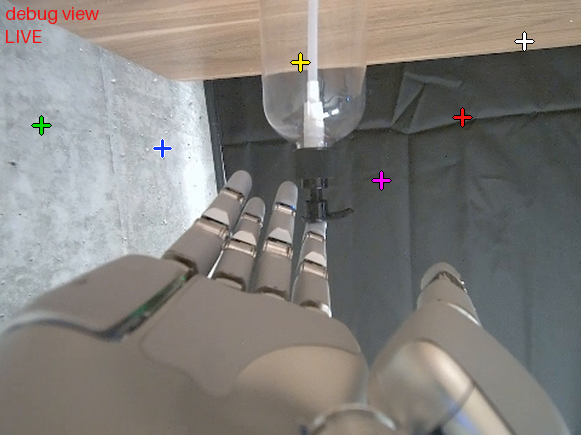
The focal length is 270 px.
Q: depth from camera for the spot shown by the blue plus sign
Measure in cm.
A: That's 58.2 centimetres.
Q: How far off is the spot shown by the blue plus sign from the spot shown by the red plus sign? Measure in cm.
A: I get 60.2 centimetres.
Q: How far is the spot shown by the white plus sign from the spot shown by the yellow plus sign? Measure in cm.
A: The distance is about 47.7 centimetres.
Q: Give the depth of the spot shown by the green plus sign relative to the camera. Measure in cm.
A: Close to 35.0 centimetres.
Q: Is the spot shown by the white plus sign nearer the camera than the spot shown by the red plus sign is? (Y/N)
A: Y
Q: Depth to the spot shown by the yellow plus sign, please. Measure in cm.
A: Approximately 16.5 centimetres.
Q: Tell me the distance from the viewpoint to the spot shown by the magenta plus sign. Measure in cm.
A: It's about 56.1 centimetres away.
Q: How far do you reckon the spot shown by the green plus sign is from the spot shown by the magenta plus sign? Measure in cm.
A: Best guess: 53.9 centimetres.
